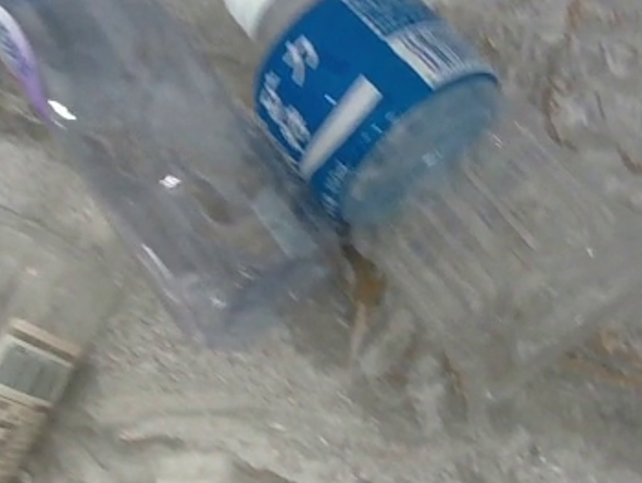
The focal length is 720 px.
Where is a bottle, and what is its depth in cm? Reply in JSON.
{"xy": [510, 258], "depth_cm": 23.7}
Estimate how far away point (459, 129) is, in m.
0.205
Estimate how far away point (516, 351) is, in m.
0.227
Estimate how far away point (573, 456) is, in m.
0.215
